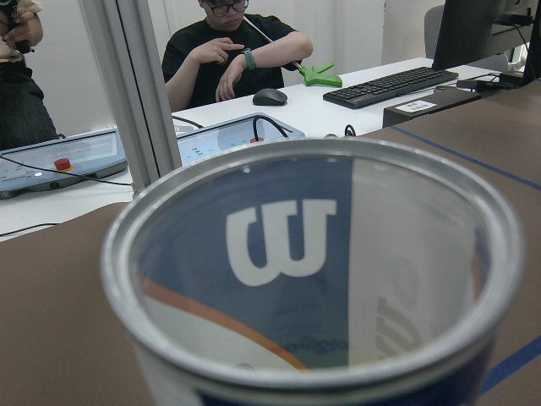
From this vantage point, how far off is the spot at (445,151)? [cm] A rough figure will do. 58 centimetres or so.
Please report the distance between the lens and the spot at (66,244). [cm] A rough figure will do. The camera is 45 centimetres from the spot at (66,244).
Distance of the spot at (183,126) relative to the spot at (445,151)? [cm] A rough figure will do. The distance is about 69 centimetres.
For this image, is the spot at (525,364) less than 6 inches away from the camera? No.
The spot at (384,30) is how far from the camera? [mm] Approximately 2132 millimetres.
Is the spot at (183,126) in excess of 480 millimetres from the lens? Yes.
